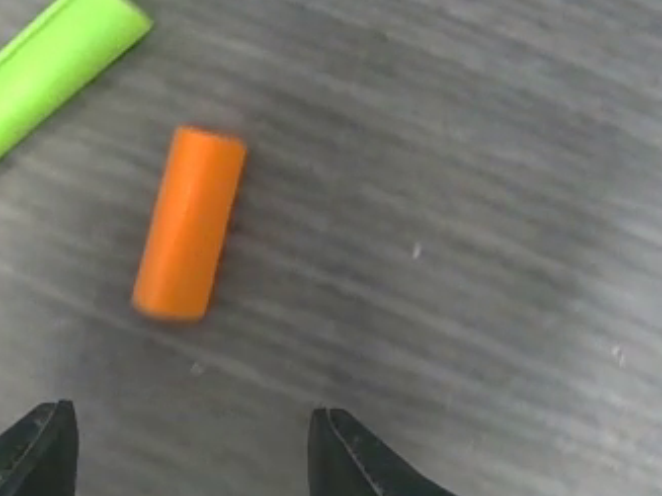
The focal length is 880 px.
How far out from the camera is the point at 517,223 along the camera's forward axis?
147 mm

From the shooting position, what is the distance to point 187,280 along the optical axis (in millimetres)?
142

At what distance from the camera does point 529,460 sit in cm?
15.1

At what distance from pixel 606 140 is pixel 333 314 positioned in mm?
51

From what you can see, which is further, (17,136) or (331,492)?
(17,136)

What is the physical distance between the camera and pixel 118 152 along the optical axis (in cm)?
14.8

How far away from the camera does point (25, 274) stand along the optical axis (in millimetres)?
151

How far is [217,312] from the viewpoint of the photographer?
0.150m

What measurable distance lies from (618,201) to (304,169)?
1.95 inches

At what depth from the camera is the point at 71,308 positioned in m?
0.151

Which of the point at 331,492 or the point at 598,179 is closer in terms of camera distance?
the point at 331,492

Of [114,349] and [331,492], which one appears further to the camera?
[114,349]

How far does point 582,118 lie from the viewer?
0.145 meters

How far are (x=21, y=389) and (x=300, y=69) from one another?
0.247 feet

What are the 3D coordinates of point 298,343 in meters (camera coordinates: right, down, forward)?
(-0.006, 0.016, 0.150)

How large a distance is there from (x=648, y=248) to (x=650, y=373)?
0.067ft

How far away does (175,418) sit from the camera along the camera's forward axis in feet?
0.500

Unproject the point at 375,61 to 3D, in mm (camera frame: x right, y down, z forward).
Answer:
(6, -30, 145)

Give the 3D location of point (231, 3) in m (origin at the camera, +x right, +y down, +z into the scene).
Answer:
(-0.017, -0.040, 0.145)
